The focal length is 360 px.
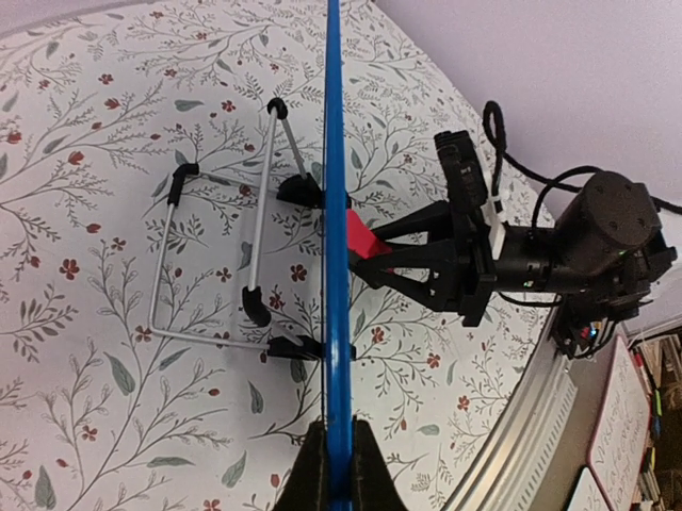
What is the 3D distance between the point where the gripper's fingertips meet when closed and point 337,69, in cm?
12.6

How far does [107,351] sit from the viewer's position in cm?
22.1

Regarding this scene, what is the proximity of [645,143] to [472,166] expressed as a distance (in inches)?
23.31

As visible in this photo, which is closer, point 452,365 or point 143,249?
point 143,249

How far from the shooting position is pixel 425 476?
297mm

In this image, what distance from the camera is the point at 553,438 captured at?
403 millimetres

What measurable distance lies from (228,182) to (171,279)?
4.30 inches

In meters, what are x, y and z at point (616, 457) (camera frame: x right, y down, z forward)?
(0.522, 0.387, 0.464)

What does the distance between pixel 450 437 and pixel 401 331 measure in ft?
0.41

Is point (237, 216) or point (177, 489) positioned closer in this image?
point (177, 489)

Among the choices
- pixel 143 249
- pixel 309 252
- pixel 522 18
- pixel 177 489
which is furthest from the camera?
pixel 522 18

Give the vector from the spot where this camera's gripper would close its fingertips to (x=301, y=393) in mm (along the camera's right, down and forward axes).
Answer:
(-30, 65, 186)

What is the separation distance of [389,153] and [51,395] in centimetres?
44.4

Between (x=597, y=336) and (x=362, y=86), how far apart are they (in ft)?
1.99

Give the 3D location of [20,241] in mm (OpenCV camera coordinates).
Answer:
(-251, -8, 212)

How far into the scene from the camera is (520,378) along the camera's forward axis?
416 millimetres

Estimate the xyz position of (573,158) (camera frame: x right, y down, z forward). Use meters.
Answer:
(0.474, -0.186, 0.608)

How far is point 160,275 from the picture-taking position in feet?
0.86

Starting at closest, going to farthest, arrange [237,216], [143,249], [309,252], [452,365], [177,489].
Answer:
[177,489], [143,249], [237,216], [309,252], [452,365]

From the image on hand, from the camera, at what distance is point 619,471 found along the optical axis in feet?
1.50

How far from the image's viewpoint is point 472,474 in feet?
1.05

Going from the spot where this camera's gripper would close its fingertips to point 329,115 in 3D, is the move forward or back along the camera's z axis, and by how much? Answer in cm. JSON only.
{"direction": "forward", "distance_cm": 2.2}

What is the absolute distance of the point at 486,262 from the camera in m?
0.24

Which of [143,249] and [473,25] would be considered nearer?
[143,249]

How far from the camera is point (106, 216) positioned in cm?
25.7

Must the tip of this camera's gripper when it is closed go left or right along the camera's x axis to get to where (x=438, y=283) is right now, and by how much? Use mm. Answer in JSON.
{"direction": "right", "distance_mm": 76}

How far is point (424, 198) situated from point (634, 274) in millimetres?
271
